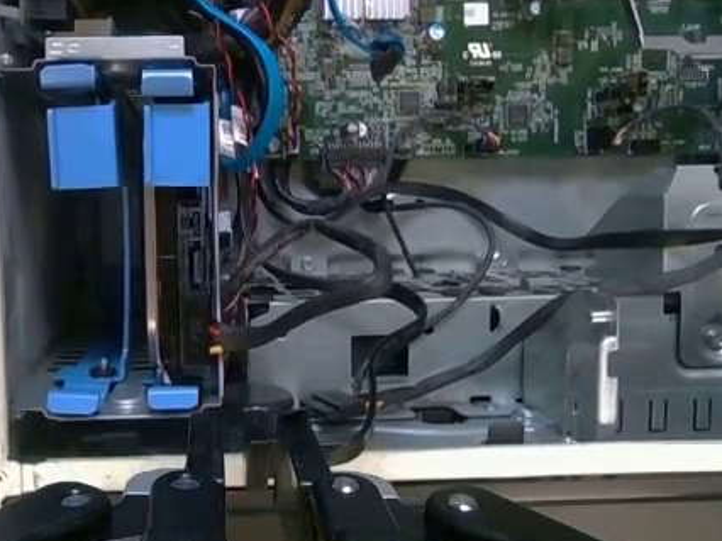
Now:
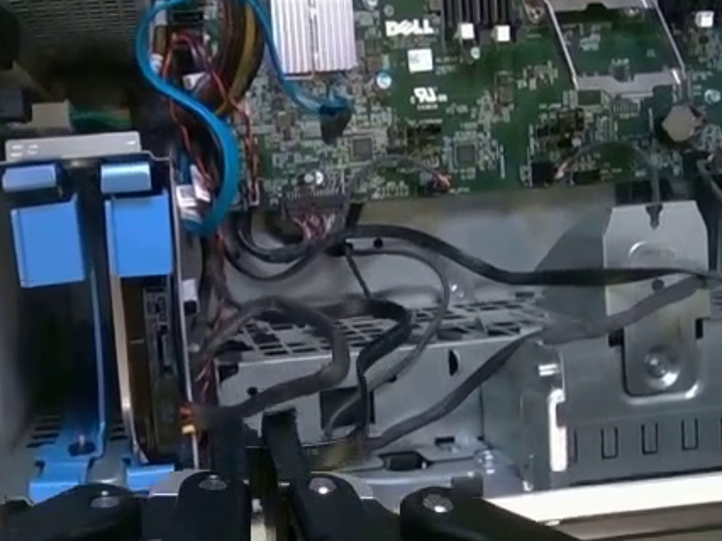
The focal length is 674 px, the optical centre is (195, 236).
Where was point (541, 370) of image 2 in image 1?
[594, 317]
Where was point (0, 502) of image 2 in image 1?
[17, 417]
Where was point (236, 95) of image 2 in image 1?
[283, 31]
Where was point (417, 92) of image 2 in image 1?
[471, 47]
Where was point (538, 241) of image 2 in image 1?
[589, 210]
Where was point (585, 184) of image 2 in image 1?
[643, 154]
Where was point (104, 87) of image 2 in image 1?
[148, 19]
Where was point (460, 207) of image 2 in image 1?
[507, 172]
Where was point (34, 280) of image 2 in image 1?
[66, 183]
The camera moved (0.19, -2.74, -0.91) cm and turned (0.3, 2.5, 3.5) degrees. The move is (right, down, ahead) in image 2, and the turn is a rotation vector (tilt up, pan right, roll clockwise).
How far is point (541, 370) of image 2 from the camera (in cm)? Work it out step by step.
In image 1: (594, 317)
Lens distortion: small
Without the rotation = (594, 317) rotated by (-0.3, -2.5, -3.5) degrees = (560, 296)
Shift in y = 296 - 370 = -74 px
Pixels from centre = 296 - 236 = 60 px
Depth = (focal length * move down - pixels from centre * move ahead) / shift = (674 * (-2.74) - 60 * (-0.91)) / (-74) = (-1846.76 - (-54.6)) / (-74) = -1792.16 / (-74) = 24.2 cm
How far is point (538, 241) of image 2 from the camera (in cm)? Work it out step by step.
In image 1: (589, 210)
Lens distortion: small
Without the rotation = (589, 210) rotated by (-0.3, -2.5, -3.5) degrees = (548, 192)
Shift in y = 192 - 241 = -49 px
Pixels from centre = 192 - 236 = -44 px
Depth = (focal length * move down - pixels from centre * move ahead) / shift = (674 * (-2.74) - (-44) * (-0.91)) / (-49) = (-1846.76 - 40.04) / (-49) = -1886.8 / (-49) = 38.5 cm
